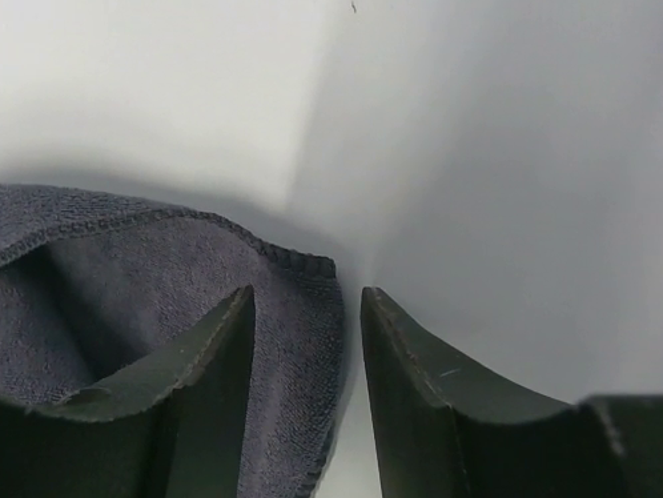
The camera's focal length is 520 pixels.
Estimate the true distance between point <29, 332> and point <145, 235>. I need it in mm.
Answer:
about 57 millimetres
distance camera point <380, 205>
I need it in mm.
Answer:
about 149 millimetres
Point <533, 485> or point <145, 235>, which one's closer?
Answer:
point <533, 485>
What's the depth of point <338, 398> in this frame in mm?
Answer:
about 159 millimetres
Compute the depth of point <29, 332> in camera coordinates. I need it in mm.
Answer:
about 180 millimetres
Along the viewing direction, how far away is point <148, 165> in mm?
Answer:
about 187 millimetres
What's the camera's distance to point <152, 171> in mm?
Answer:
about 186 millimetres
